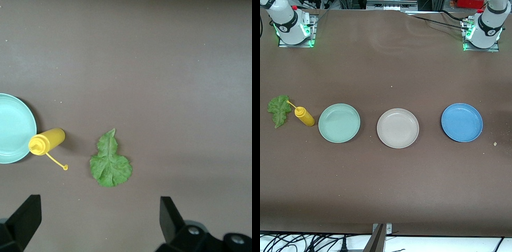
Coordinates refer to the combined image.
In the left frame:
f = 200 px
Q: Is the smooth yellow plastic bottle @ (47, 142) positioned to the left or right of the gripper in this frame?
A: Left.
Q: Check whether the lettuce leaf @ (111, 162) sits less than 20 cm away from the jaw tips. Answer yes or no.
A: No.
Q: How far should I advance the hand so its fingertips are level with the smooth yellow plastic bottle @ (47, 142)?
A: 28.7 cm.
